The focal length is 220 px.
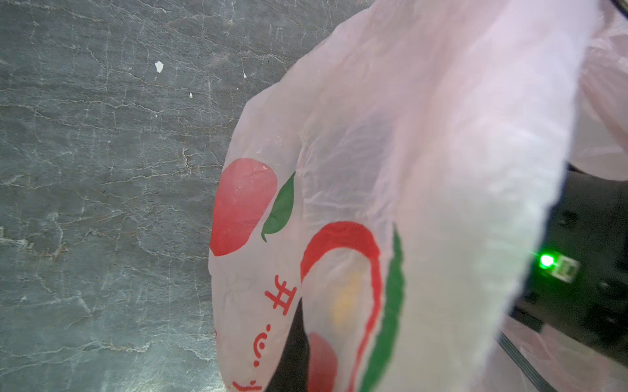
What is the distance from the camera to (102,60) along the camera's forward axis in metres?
0.18

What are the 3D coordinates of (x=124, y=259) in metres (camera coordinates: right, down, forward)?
(-0.132, 0.046, 0.153)

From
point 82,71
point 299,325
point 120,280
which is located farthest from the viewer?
point 82,71

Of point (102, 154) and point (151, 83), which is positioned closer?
point (102, 154)

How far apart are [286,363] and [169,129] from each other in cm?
18.9

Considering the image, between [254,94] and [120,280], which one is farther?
[254,94]

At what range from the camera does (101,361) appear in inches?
5.43

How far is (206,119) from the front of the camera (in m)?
0.19

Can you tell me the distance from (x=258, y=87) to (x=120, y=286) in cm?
18.8

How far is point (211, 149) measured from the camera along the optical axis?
190 millimetres

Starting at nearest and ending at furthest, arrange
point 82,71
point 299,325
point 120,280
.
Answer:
point 299,325
point 120,280
point 82,71

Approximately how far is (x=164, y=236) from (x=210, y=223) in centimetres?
3.2

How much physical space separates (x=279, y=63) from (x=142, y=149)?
0.495ft

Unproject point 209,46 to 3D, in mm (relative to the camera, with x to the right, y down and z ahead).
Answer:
(-100, -129, 211)

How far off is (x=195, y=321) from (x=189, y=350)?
0.67 inches

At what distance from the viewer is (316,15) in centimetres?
26.9

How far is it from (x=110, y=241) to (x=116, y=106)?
3.90 inches

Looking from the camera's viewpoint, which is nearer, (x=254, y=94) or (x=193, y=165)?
(x=193, y=165)

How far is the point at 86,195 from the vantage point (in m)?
0.15

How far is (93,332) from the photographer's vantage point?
0.14 meters

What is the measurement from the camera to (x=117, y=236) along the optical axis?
0.15 m

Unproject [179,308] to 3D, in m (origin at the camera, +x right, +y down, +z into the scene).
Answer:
(-0.096, 0.080, 0.157)

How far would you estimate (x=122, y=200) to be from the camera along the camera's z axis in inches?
6.33
